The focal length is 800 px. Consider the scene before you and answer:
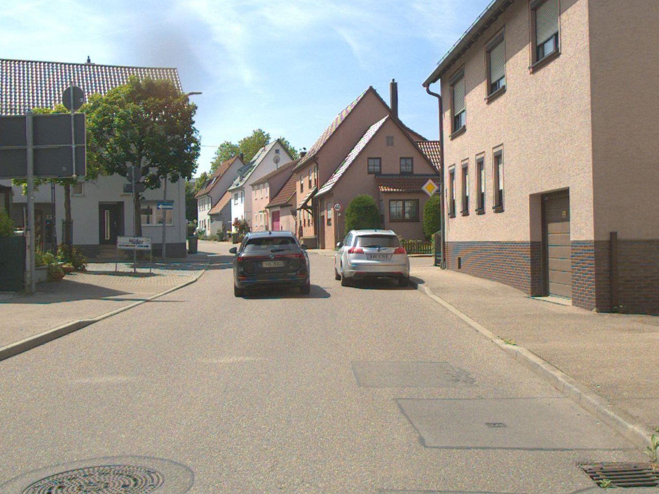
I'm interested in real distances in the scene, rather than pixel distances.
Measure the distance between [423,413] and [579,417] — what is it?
126 centimetres

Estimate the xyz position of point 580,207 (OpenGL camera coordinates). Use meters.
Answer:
(4.64, 0.70, -14.87)

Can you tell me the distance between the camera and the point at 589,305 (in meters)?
14.6

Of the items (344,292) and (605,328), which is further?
(344,292)

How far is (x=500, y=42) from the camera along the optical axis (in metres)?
20.2

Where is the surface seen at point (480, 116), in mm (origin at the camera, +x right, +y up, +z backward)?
(4114, 3395, -21888)

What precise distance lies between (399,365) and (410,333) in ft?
9.19

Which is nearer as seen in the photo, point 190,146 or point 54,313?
point 54,313

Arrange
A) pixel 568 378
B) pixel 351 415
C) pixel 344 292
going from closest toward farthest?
1. pixel 351 415
2. pixel 568 378
3. pixel 344 292

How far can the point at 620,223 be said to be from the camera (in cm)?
1420

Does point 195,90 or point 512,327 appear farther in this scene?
point 195,90

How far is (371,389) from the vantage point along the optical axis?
25.4ft

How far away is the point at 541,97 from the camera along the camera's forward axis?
16.9 m

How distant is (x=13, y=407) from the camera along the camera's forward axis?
7.32 metres

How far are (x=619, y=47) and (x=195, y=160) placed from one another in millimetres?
26869

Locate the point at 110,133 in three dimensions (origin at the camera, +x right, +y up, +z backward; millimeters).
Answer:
(-9450, 4669, -34309)

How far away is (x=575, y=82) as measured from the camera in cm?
1494

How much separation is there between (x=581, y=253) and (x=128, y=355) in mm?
8737

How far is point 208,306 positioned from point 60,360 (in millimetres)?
6155

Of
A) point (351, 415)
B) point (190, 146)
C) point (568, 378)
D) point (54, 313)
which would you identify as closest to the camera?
point (351, 415)

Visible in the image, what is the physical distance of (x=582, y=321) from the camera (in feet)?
40.9

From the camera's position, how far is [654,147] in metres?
14.3

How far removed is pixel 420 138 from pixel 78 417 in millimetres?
48227
